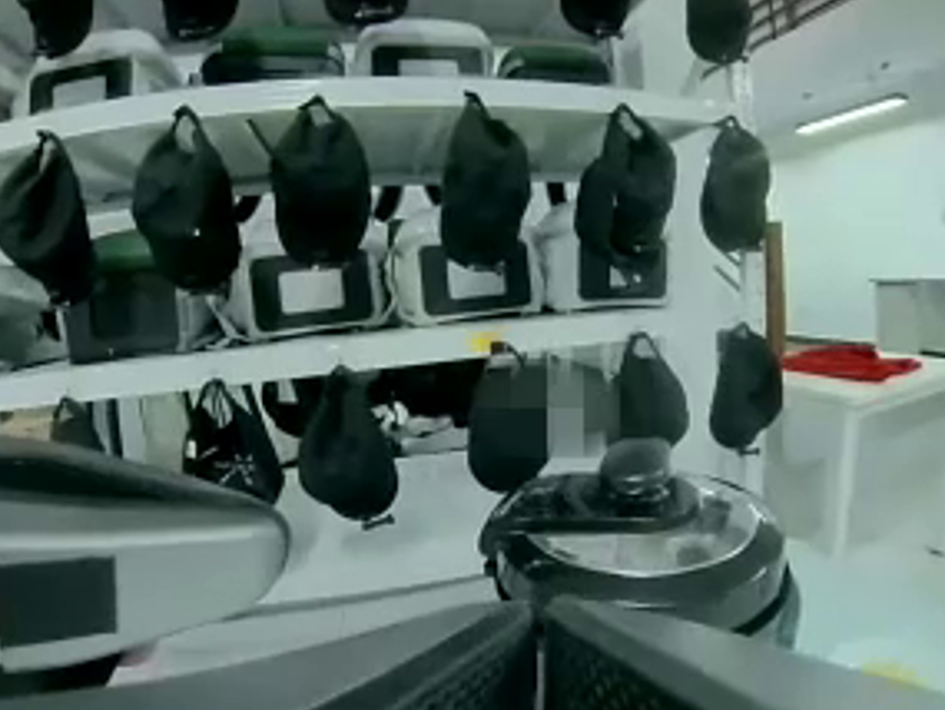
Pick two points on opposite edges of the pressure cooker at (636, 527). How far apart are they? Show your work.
Real span ≈ 23.3 cm
Opposite edges: (499, 504), (783, 553)
Apparent span = √((783 - 499)² + (553 - 504)²) = 288 px
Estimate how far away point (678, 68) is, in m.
1.215
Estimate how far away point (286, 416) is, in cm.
198.2
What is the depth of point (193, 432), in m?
0.687
